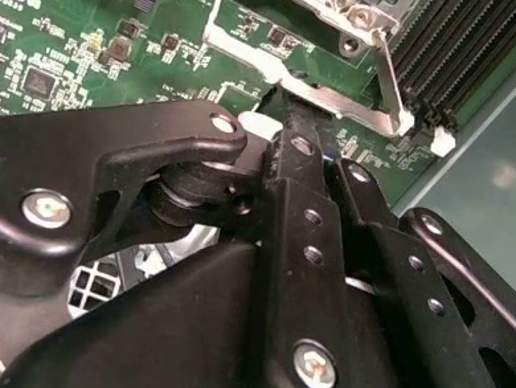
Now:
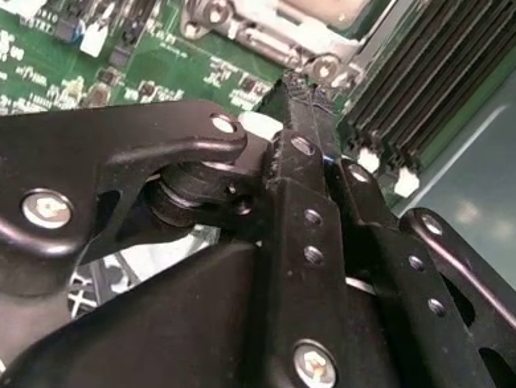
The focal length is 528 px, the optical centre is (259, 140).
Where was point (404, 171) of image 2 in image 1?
[439, 130]
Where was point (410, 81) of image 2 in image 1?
[448, 33]
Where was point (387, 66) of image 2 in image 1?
[424, 16]
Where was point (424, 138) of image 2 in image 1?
[461, 94]
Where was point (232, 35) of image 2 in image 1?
out of view
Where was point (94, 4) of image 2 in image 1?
out of view
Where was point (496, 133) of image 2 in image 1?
out of view
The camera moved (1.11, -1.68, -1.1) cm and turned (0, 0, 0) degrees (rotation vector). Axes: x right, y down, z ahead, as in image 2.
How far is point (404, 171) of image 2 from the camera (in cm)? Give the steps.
In image 1: (439, 130)
Lens distortion: small
Without the rotation = (439, 130) rotated by (0, 0, 0) degrees = (439, 130)
Disparity in y = 130 - 171 = -41 px
Pixels from centre = 130 - 140 = -10 px
Depth = (focal length * move down - pixels from centre * move ahead) / disparity = (528 * (-1.68) - (-10) * (-1.1)) / (-41) = (-887.04 - 11) / (-41) = -898.04 / (-41) = 21.9 cm
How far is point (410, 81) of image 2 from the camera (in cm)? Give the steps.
In image 1: (448, 33)
Lens distortion: small
Without the rotation = (448, 33) rotated by (0, 0, 0) degrees = (448, 33)
Disparity in y = 33 - 81 = -48 px
Pixels from centre = 33 - 140 = -107 px
Depth = (focal length * move down - pixels from centre * move ahead) / disparity = (528 * (-1.68) - (-107) * (-1.1)) / (-48) = (-887.04 - 117.7) / (-48) = -1004.74 / (-48) = 20.9 cm
